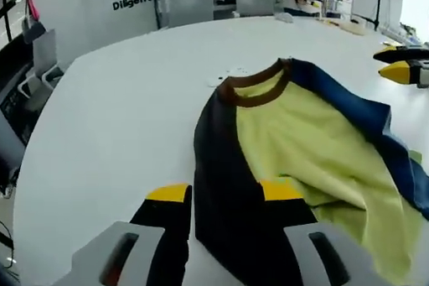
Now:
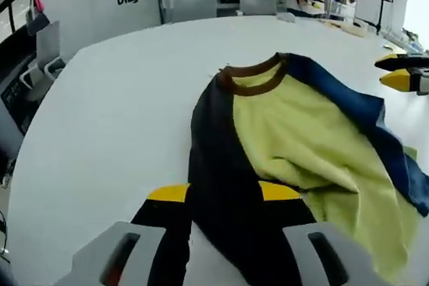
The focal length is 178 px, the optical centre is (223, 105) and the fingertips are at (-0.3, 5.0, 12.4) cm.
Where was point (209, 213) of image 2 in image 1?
[212, 227]
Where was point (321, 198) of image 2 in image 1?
[328, 214]
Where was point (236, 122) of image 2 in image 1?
[240, 137]
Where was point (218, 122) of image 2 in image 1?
[221, 138]
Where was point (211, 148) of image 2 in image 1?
[215, 164]
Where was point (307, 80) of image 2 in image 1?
[311, 86]
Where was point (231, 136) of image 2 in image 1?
[235, 152]
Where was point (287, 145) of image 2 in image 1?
[293, 161]
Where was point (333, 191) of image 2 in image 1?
[340, 207]
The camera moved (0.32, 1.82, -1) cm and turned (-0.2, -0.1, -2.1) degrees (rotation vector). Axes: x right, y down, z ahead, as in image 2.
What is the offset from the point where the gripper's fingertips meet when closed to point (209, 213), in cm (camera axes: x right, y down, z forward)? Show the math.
Match in image 1: (212, 227)
Lens distortion: too large to triangulate
Estimated depth ≈ 13.3 cm
Right of the camera ≈ -1.1 cm
Down from the camera ≈ 9.3 cm
From the fingertips = (right, down, depth) − fingertips = (-1.1, 9.3, 13.3) − (-0.3, 5.0, 12.4) = (-0.8, 4.3, 0.9) cm
If I closed now, would that point be between the fingertips? no
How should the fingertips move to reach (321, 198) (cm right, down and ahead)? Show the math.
Match in image 1: (328, 214)
Lens distortion: too large to triangulate
Estimated depth ≈ 14.0 cm
Right of the camera ≈ 9.8 cm
Down from the camera ≈ 9.3 cm
From the fingertips = (right, down, depth) − fingertips = (9.8, 9.3, 14.0) − (-0.3, 5.0, 12.4) = (10.1, 4.3, 1.6) cm
If I closed now, would that point be between the fingertips? no
